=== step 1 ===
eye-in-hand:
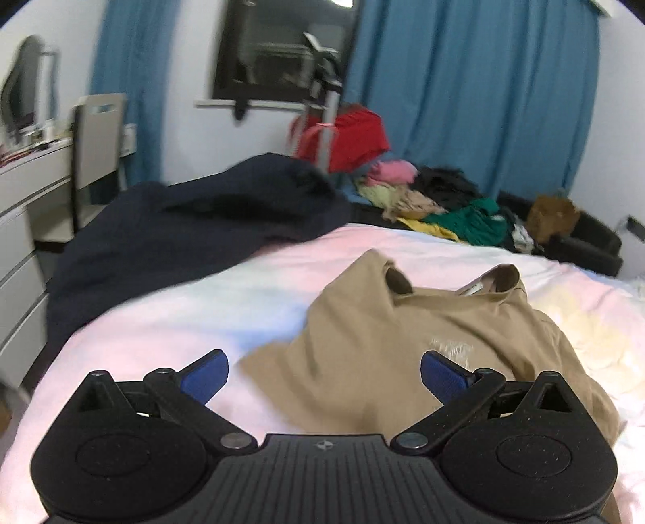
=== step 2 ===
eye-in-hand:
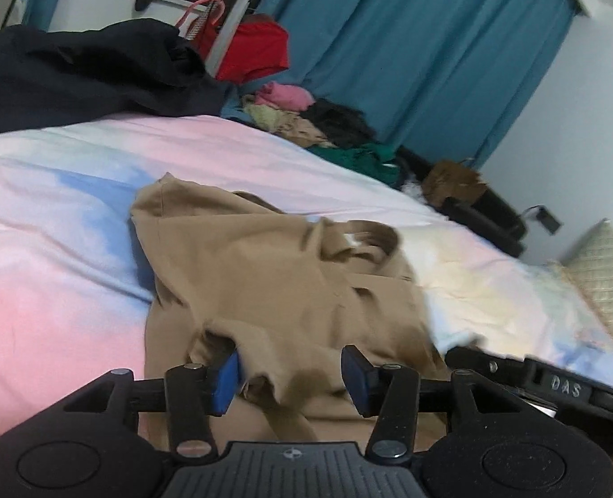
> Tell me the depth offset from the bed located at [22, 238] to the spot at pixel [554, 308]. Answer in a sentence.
It's 0.640 m farther away.
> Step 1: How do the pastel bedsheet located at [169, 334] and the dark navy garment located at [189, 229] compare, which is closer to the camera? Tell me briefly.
Closer: the pastel bedsheet
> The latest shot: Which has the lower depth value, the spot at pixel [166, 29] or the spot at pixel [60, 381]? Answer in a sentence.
That's the spot at pixel [60, 381].
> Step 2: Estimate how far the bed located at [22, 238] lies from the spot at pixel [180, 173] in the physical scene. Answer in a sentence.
It comes to 0.209 m.
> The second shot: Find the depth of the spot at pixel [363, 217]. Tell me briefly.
Around 0.531 m.
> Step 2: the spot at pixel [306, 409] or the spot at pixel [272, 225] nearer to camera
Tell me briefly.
The spot at pixel [306, 409].
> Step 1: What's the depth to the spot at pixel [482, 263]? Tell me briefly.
Approximately 0.525 m.
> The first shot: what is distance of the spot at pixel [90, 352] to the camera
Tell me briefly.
Depth: 0.238 m.
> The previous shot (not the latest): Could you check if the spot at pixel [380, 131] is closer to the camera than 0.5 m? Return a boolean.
False
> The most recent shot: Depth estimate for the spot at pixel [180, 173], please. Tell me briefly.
Close to 0.373 m.
